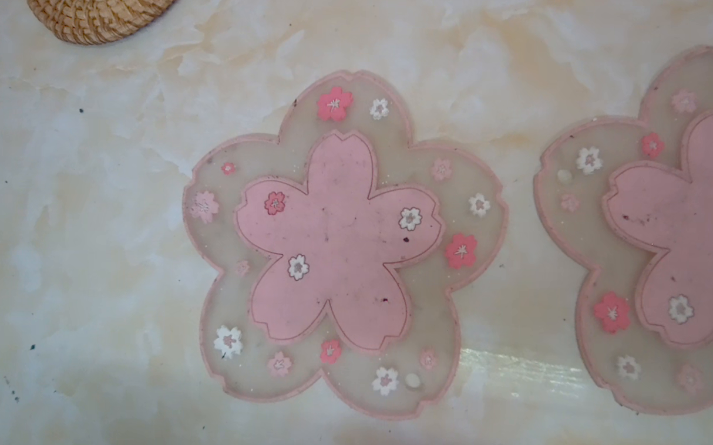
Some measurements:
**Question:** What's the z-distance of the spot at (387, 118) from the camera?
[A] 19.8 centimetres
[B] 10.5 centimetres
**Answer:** A

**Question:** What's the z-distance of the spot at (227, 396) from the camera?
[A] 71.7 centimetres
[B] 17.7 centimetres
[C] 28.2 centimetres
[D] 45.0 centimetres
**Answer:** B

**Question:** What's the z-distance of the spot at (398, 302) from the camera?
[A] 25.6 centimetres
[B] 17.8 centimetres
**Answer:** B

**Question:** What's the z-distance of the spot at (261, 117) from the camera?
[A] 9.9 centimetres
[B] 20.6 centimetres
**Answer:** B

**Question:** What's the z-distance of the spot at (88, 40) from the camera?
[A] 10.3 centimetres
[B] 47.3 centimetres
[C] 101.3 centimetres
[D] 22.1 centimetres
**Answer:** D

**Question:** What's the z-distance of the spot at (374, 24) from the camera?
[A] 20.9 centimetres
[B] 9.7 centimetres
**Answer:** A

